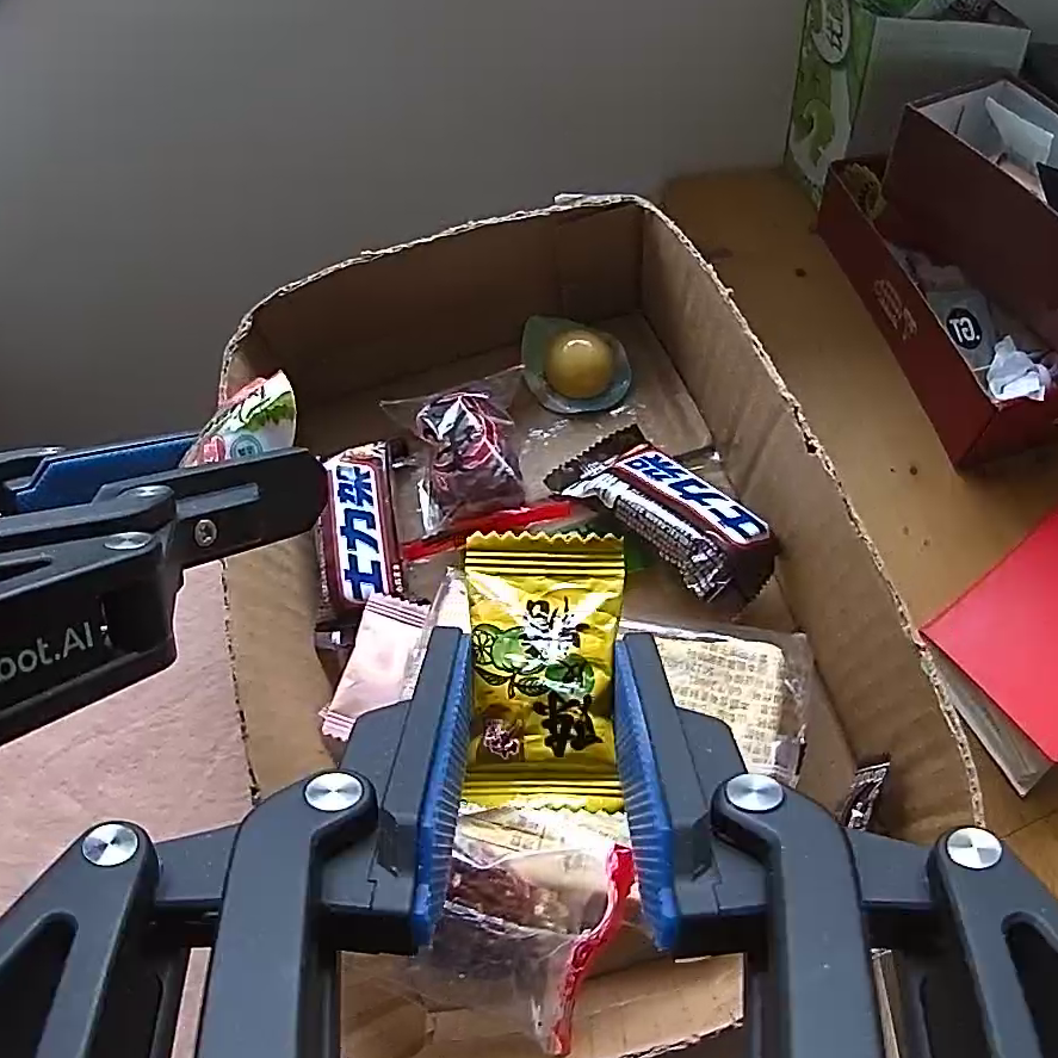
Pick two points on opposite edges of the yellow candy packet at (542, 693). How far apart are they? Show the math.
Actual size ≈ 4.6 cm
Endpoints: (542, 804), (543, 534)
Apparent size = √((543 - 542)² + (804 - 534)²) = 270 px
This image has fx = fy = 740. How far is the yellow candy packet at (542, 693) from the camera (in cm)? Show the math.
Distance = focal length · actual size / apparent size = 740 · 4.6 / 270 = 12.6 cm
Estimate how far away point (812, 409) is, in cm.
57.7
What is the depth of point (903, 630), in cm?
17.1
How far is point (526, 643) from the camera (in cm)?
11.9
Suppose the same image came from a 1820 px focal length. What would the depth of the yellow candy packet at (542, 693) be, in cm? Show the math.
Distance = focal length · actual size / apparent size = 1820 · 4.6 / 270 = 31.0 cm
